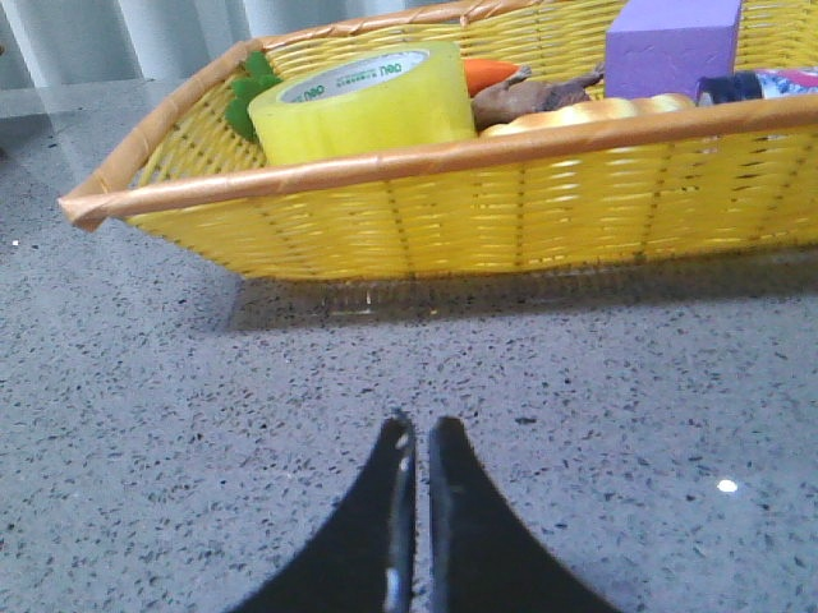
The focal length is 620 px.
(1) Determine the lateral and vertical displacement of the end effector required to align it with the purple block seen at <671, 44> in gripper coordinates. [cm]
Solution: 13.4 centimeters right; 7.7 centimeters up.
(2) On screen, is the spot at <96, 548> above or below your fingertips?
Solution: Below.
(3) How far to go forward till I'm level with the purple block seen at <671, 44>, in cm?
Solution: 24.5 centimeters.
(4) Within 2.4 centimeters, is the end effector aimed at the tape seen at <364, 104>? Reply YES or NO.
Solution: NO.
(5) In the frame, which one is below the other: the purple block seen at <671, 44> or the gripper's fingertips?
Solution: The gripper's fingertips.
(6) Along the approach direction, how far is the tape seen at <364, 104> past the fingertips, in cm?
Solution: 19.4 centimeters.
